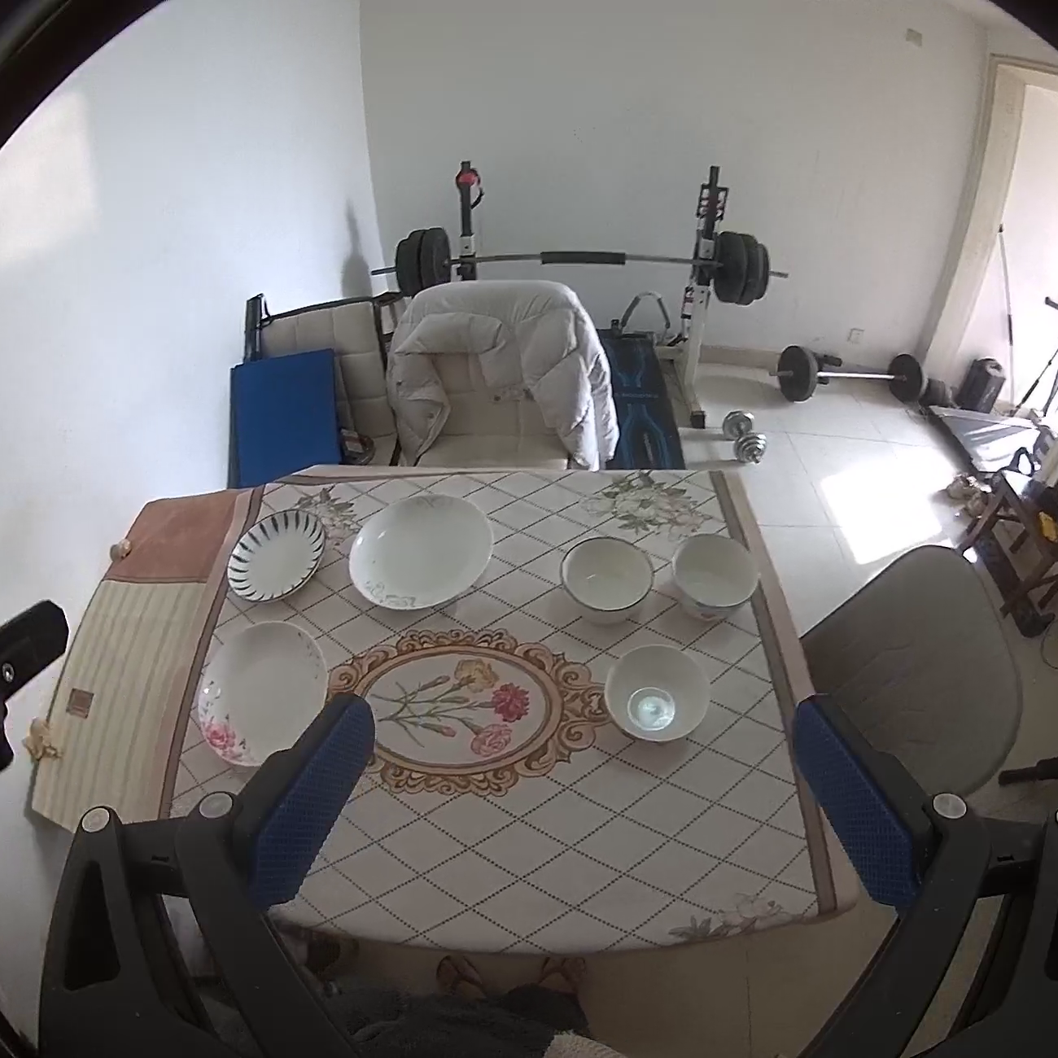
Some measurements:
Of the two, the table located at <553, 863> and the white bowl located at <713, 576>, which is closest to the camera?
The table
Checking: how far is the grey chair located at <911, 659> from the barbell rack located at <586, 262>?
181.5 cm
What's the distance to the grey chair from the camera position?
60.4 cm
Report the depth value at the black-striped plate located at <277, 555>.
70.1 cm
How far off is the pink-flower plate located at <262, 692> from whoever took this picture?
54.1 cm
Range to the large white plate located at <422, 553>?
70.9 cm
